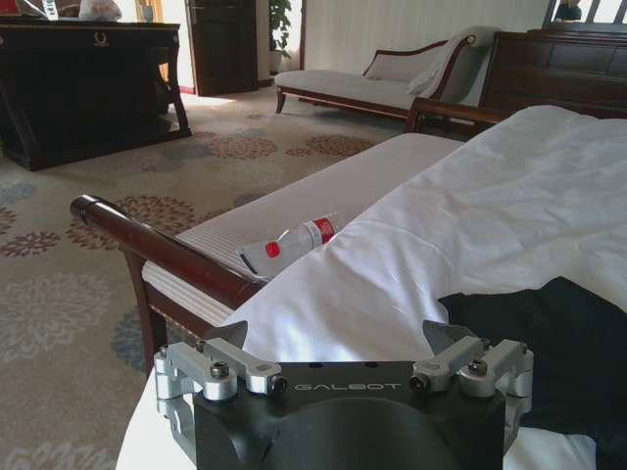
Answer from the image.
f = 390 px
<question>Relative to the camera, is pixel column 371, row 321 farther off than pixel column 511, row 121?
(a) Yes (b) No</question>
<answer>(b) No</answer>
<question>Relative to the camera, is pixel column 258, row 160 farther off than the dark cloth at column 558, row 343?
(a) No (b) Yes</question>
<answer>(b) Yes</answer>
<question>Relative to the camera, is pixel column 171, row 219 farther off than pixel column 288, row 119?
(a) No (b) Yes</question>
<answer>(a) No</answer>
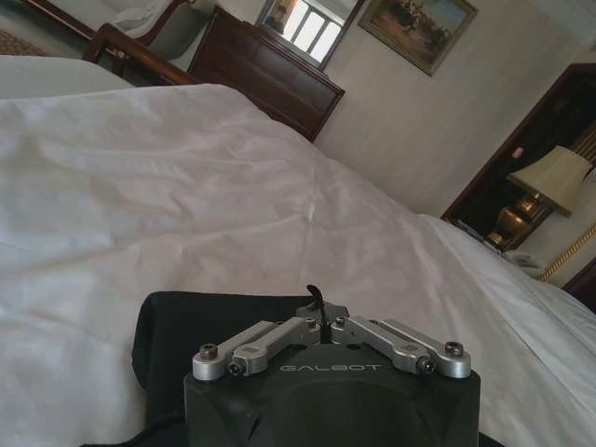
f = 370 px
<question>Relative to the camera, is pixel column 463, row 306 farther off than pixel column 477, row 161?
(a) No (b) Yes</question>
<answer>(a) No</answer>
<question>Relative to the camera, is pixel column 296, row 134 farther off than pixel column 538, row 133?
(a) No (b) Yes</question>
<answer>(a) No</answer>
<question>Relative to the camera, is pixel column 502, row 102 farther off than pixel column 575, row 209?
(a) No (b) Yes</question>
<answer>(b) Yes</answer>
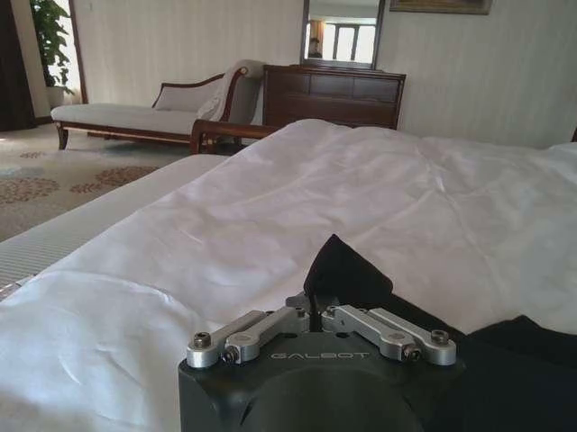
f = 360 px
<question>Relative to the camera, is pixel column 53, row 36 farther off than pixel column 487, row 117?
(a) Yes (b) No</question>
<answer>(a) Yes</answer>
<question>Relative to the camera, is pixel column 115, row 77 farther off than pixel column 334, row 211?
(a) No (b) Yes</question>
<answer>(b) Yes</answer>
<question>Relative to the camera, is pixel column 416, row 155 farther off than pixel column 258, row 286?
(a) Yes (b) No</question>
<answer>(a) Yes</answer>
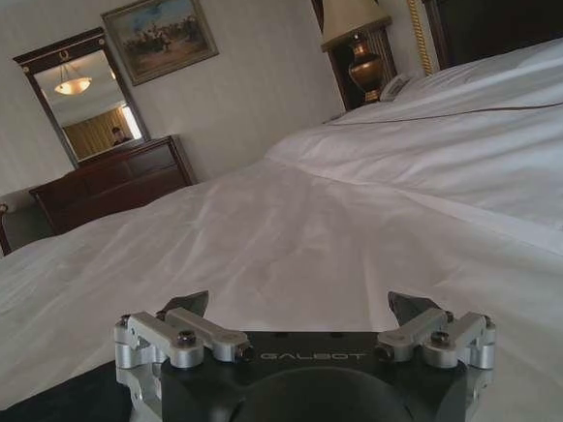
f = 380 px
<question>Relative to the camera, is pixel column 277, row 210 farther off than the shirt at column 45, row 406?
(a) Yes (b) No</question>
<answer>(a) Yes</answer>
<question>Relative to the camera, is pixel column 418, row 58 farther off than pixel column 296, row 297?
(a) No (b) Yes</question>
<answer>(b) Yes</answer>
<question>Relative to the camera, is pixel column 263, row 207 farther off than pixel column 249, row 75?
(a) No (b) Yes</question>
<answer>(a) No</answer>
